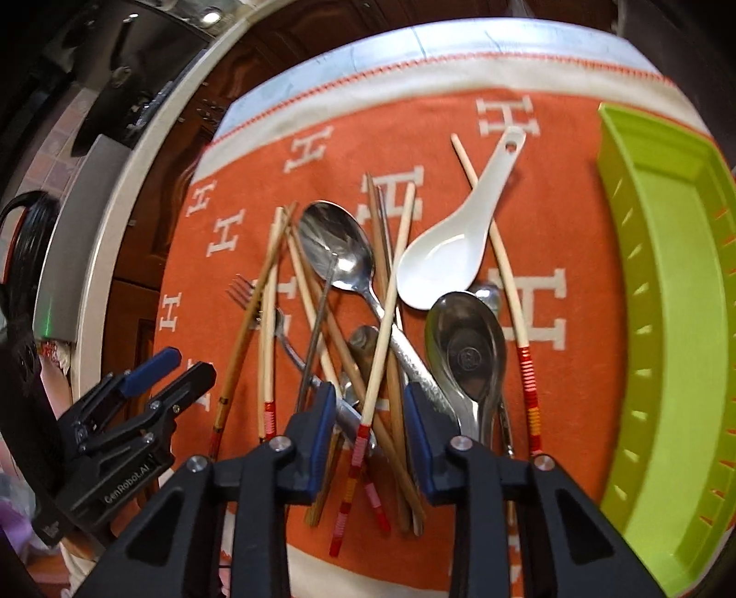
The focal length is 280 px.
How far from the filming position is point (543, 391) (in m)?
0.12

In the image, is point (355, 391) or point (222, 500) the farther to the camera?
point (355, 391)

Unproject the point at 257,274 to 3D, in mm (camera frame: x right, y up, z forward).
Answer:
(-91, 35, 216)

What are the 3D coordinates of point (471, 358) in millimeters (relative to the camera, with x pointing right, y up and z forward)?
(52, -21, 135)

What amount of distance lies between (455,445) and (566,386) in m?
0.09

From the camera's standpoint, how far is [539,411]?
121 millimetres

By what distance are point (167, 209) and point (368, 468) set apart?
506mm

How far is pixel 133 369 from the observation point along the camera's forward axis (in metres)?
0.33

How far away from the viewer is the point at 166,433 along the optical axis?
10.8 centimetres

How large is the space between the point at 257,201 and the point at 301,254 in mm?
94

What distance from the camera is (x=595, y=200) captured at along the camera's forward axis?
12.1 cm

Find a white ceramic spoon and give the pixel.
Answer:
(448,255)

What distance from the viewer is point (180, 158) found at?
15.01 inches

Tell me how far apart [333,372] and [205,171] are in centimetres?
34.3

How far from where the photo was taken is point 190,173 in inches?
16.25

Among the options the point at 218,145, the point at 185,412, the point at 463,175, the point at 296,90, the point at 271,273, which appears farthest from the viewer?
the point at 218,145

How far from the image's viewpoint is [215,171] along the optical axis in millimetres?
292

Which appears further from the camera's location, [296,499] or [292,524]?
[292,524]

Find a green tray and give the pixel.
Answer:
(667,295)
